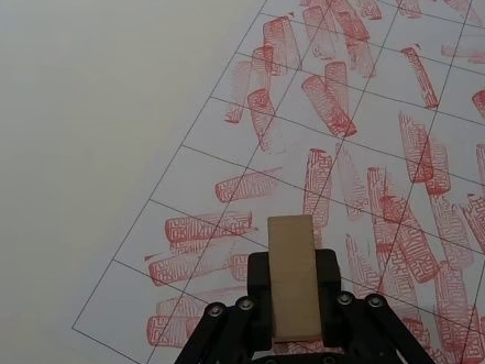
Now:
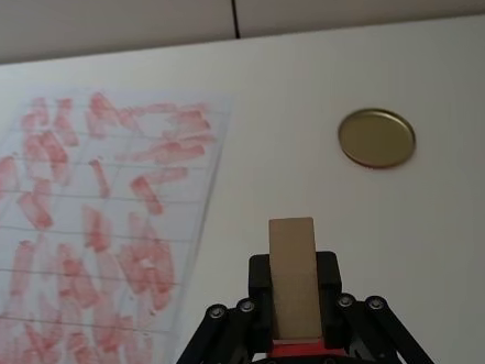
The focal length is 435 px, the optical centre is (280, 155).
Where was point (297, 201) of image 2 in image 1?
out of view
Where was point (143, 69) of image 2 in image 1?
out of view
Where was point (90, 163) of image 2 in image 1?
[404, 51]
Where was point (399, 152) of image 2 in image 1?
out of view
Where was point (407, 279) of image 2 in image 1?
out of view
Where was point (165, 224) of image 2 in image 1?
out of view
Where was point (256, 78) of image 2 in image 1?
out of view
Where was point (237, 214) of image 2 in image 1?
out of view
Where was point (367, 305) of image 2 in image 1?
on the gripper
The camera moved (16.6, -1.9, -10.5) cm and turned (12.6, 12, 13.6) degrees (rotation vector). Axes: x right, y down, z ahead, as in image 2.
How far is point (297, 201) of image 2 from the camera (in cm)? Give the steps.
In image 1: out of view, so can't triangulate
Estimated depth ~ 33.1 cm
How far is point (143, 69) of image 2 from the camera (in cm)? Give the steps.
In image 1: out of view, so can't triangulate
Estimated depth ~ 43.6 cm
